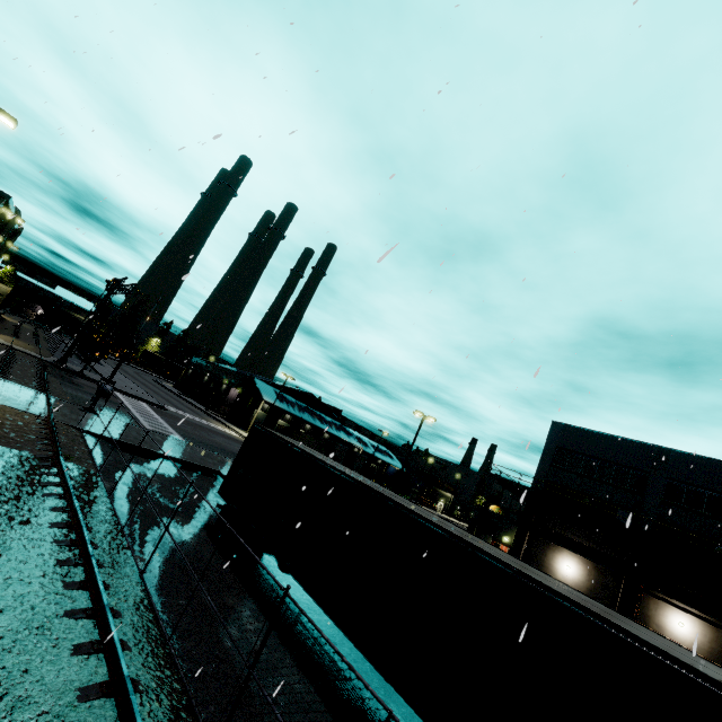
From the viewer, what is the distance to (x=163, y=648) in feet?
19.9

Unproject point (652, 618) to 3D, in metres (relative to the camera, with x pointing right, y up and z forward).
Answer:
(20.26, -17.91, 25.08)

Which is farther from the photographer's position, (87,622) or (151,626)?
(151,626)

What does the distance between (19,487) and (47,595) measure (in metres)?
4.28

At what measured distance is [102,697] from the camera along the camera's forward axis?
15.2ft

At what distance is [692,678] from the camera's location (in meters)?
4.42

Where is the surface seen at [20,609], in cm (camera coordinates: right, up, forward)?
(-507, -371, 538)

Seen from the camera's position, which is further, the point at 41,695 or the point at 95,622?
the point at 95,622

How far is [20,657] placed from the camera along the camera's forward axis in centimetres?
469

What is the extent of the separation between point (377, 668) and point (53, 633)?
5366mm

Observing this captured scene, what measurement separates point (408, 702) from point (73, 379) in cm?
3403

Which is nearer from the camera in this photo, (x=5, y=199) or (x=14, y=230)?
(x=5, y=199)

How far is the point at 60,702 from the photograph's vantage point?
4367 mm

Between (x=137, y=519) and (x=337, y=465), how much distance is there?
5.98 metres

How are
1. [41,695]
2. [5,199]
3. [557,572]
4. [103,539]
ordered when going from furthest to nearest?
[5,199]
[557,572]
[103,539]
[41,695]

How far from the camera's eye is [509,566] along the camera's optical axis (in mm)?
6254

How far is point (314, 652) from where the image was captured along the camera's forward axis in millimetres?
8648

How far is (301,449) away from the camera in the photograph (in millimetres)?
11492

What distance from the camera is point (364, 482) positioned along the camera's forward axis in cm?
1005

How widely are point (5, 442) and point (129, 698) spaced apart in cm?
1010

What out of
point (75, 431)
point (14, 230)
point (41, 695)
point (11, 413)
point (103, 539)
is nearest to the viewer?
point (41, 695)

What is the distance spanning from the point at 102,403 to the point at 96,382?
9856 millimetres

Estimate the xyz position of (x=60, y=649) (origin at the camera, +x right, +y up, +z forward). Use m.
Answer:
(-4.21, -4.04, 5.05)
